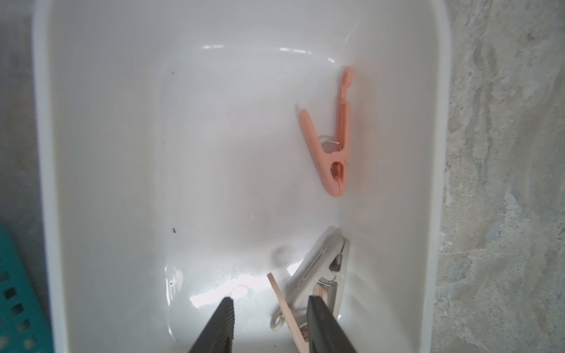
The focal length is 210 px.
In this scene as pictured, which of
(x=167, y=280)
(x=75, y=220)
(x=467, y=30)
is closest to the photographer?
(x=75, y=220)

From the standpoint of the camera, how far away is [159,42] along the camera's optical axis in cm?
12.4

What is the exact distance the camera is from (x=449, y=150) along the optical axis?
6.65 inches

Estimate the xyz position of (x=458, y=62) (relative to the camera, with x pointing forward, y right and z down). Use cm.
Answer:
(16.8, 13.2, -7.9)

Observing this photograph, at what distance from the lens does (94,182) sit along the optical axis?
0.095m

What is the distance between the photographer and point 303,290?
0.143m

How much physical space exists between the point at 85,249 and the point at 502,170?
28.3 cm

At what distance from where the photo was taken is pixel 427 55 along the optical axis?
0.323ft

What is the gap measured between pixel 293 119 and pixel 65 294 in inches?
5.83

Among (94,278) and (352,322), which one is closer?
(94,278)

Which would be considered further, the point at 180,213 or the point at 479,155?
the point at 479,155

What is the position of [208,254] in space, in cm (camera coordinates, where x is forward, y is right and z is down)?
(14.4, -5.5, 5.3)

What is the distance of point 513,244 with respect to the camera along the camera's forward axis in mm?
178

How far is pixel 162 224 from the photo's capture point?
0.139 meters

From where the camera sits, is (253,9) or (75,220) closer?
(75,220)

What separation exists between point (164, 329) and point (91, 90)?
14.9 centimetres

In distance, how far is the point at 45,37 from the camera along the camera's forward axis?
0.075 metres

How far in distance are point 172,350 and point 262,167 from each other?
5.53 inches

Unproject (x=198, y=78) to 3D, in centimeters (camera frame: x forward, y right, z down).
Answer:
(14.0, -5.8, -6.2)

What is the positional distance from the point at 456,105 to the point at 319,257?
0.151 m

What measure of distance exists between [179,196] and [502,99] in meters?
0.255

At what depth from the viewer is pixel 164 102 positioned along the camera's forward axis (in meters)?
0.137

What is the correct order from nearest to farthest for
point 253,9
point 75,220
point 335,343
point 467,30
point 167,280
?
1. point 335,343
2. point 75,220
3. point 253,9
4. point 167,280
5. point 467,30
